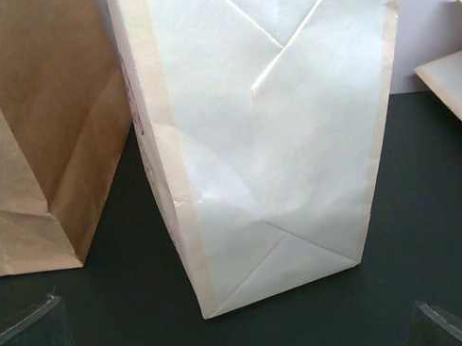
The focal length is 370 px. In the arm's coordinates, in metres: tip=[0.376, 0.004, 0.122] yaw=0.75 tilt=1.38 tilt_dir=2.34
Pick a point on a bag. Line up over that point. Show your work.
Bag: at (32, 115)
Where the gripper would land: below the image
Error right in the image ~ -0.130 m
Error up in the image ~ 0.155 m
Image right, in the arm's axes = (cos(yaw), sin(yaw)) = (cos(0.75), sin(0.75)) = (0.732, 0.682)
Image up, in the arm's axes = (-sin(yaw), cos(yaw)) = (-0.682, 0.732)
Move = error right * image right + error up * image up = -0.130 * (0.732, 0.682) + 0.155 * (-0.682, 0.732) = (-0.201, 0.025) m
Goal = tip + move = (0.376, 0.004) + (-0.201, 0.025) = (0.175, 0.029) m
Length of the move = sqrt((-0.201)**2 + 0.025**2) = 0.203 m
Lined up before the move (within 0.02 m)? 0.203 >= 0.02, so no
